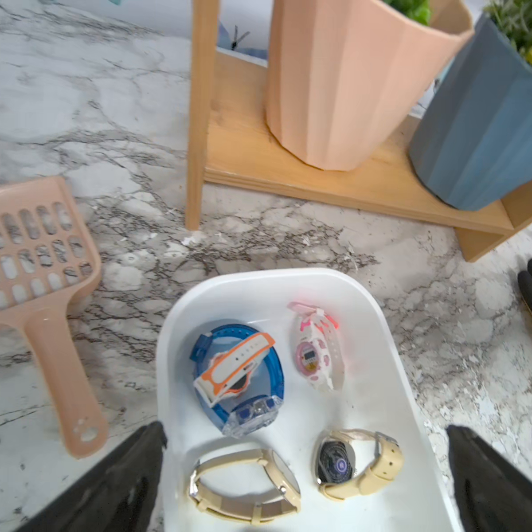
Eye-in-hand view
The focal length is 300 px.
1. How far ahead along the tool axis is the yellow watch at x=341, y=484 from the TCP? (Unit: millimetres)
Around 56 millimetres to go.
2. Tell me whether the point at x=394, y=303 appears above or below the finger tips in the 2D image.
In the 2D image, the point at x=394, y=303 is above the finger tips.
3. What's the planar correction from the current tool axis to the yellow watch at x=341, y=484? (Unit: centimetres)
Shift 2.6 centimetres to the right and 12.2 centimetres down.
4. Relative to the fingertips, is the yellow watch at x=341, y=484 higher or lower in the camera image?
The yellow watch at x=341, y=484 is lower in the camera image.
